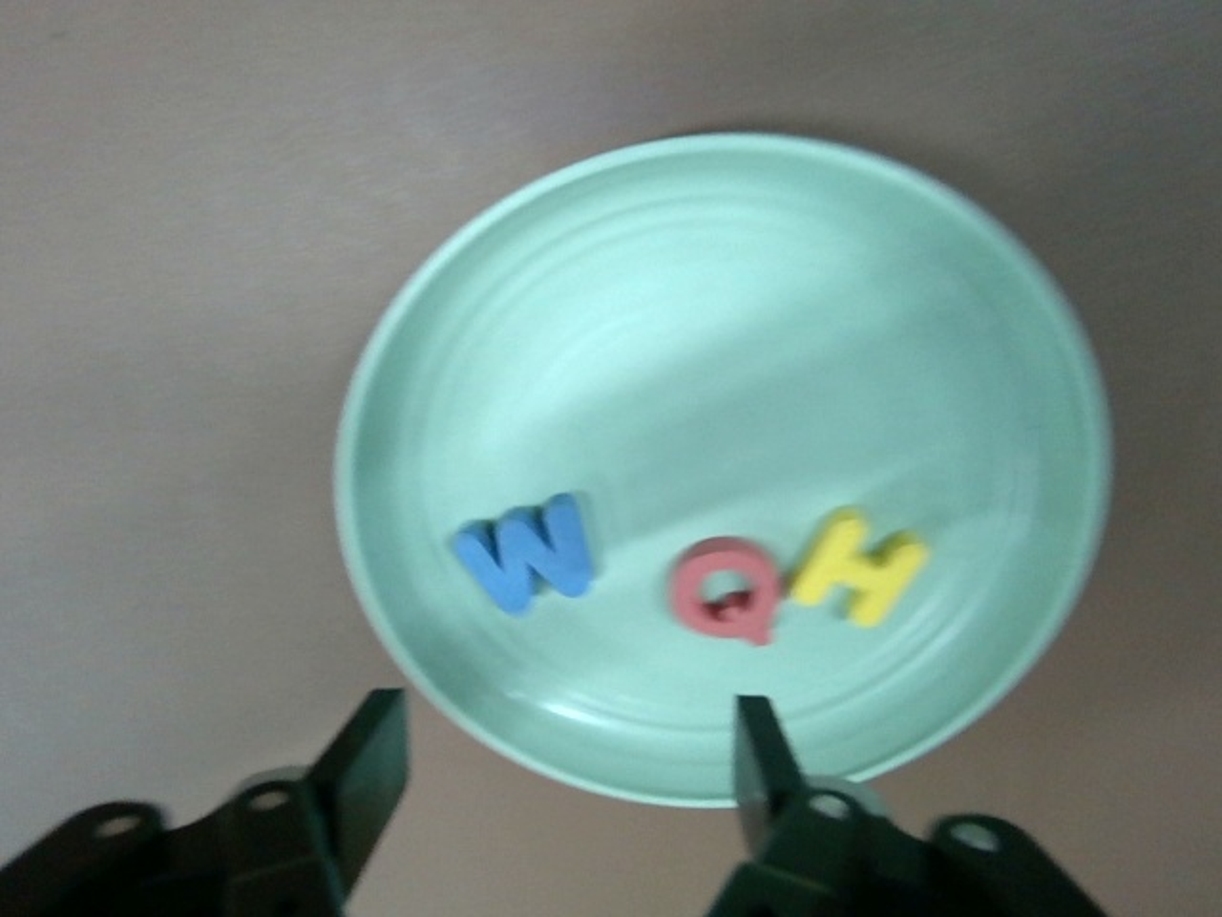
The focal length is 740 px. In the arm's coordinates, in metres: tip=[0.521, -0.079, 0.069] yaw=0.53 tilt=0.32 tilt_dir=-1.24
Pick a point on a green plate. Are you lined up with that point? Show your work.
Green plate: at (745, 335)
Spot straight below the gripper: (596, 583)
Gap right in the picture ≈ 0.041 m
Gap up in the picture ≈ 0.077 m
Picture right, in the arm's axes = (cos(yaw), sin(yaw)) = (cos(0.53), sin(0.53)) = (0.863, 0.506)
Picture up, in the arm's axes = (-sin(yaw), cos(yaw)) = (-0.506, 0.863)
Move = gap right × picture right + gap up × picture up = 0.041 × (0.863, 0.506) + 0.077 × (-0.506, 0.863) = (-0.004, 0.087) m
Target = tip + move = (0.521, -0.079) + (-0.004, 0.087) = (0.517, 0.008) m
Distance to move = √((-0.004)² + 0.087²) = 0.087 m
Lined up (within 0.02 m)? 0.087 ≥ 0.02, so no
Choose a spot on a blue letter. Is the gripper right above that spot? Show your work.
Blue letter: at (527, 549)
Spot straight below the gripper: (596, 583)
Gap right in the picture ≈ -0.019 m
Gap up in the picture ≈ 0.015 m
Picture right, in the arm's axes = (cos(yaw), sin(yaw)) = (cos(0.53), sin(0.53)) = (0.863, 0.506)
Picture up, in the arm's axes = (-sin(yaw), cos(yaw)) = (-0.506, 0.863)
Move = gap right × picture right + gap up × picture up = -0.019 × (0.863, 0.506) + 0.015 × (-0.506, 0.863) = (-0.024, 0.003) m
Target = tip + move = (0.521, -0.079) + (-0.024, 0.003) = (0.497, -0.076) m
Distance to move = √((-0.024)² + 0.003²) = 0.024 m
Lined up (within 0.02 m)? 0.024 ≥ 0.02, so no
